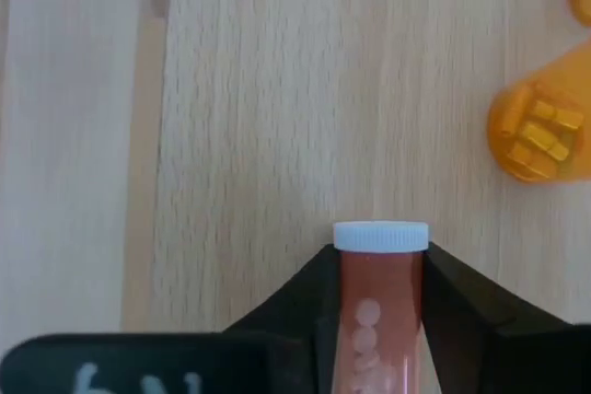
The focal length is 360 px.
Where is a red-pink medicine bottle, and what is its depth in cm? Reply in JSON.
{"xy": [381, 317], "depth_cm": 9.1}
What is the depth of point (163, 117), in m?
0.101
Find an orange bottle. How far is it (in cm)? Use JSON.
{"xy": [583, 120], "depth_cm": 8.9}
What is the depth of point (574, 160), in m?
0.099
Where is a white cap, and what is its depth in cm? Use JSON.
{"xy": [381, 236], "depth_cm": 9.1}
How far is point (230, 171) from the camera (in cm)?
10.4
